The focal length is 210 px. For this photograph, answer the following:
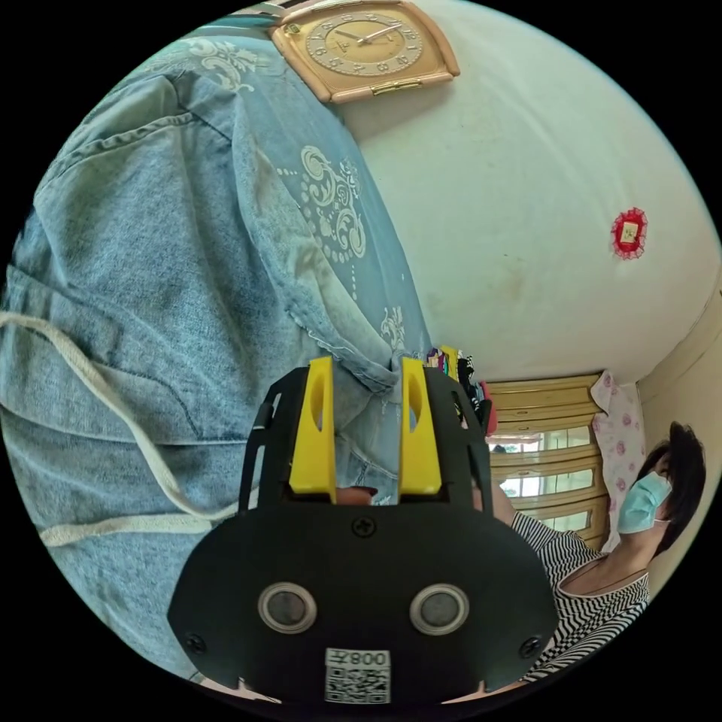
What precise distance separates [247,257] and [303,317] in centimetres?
8.5

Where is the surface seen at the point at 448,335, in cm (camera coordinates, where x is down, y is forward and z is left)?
(-19.3, 131.4, -55.8)

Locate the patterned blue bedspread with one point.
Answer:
[330,195]

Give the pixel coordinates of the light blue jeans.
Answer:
(150, 301)

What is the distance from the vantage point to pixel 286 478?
6.2 cm

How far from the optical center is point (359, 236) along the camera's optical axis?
0.432m

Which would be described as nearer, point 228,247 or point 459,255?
point 228,247

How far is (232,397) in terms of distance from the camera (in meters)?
0.147

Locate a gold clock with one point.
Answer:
[369,48]

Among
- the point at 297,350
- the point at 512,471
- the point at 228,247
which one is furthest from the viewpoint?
the point at 512,471

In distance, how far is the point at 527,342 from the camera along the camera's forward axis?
3.930 feet

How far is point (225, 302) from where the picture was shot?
147 millimetres

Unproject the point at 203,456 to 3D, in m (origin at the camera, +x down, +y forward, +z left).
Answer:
(0.066, 0.116, 0.116)

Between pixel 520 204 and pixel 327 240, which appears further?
pixel 520 204

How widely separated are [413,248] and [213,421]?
92.4cm

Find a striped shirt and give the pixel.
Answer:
(594, 618)

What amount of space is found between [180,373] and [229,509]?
0.107 m

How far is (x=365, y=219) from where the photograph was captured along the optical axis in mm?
468

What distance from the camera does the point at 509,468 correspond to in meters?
1.398

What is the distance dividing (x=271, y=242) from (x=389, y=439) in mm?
517

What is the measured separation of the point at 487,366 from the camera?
5.131 ft
